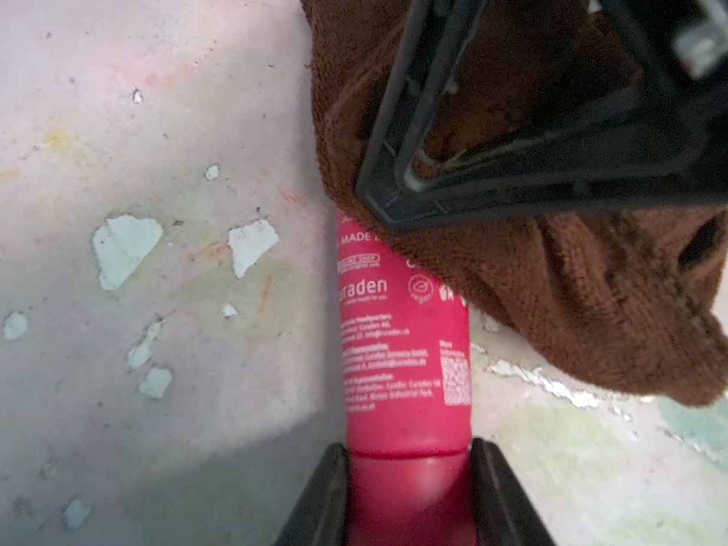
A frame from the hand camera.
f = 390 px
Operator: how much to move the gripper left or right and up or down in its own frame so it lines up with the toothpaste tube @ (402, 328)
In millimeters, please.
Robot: Left 2 millimetres, then up 28 millimetres.
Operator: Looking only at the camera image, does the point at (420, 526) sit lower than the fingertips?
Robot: Yes.
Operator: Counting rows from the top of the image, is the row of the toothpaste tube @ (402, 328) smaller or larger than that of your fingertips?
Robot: Smaller.
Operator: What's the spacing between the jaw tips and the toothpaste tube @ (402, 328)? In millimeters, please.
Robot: ~29 millimetres.
